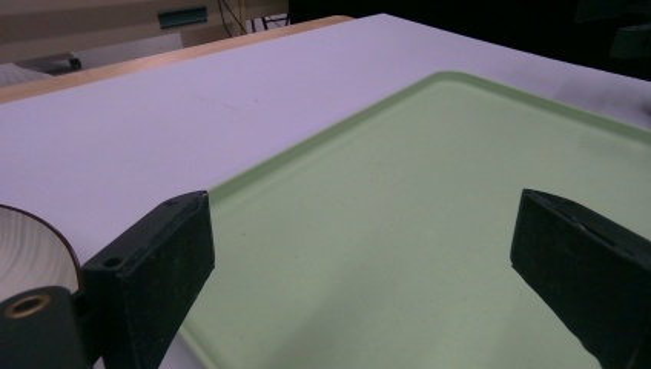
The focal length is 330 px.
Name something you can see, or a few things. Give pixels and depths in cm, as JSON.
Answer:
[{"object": "tray", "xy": [430, 185], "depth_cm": 23.6}]

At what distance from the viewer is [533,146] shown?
0.285 meters

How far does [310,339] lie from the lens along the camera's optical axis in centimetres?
14.7

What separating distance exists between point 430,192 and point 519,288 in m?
0.080

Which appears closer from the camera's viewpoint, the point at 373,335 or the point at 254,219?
the point at 373,335

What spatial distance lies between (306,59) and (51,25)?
1101 millimetres

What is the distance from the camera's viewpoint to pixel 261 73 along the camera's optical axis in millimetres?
374

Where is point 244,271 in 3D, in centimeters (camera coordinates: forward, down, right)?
(17.2, 4.5, -4.2)

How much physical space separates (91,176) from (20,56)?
3.894ft

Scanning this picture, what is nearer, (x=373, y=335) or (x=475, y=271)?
(x=373, y=335)

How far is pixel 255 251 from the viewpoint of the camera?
18.2 cm

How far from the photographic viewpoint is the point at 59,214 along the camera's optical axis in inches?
7.74

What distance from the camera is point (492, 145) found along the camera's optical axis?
0.927 ft

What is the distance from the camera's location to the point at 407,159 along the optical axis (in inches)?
10.18

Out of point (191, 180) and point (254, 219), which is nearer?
point (254, 219)

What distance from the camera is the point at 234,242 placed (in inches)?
7.31

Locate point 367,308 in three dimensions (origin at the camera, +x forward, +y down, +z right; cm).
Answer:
(16.0, 5.9, 2.0)

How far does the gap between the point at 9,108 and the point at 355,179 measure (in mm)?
301
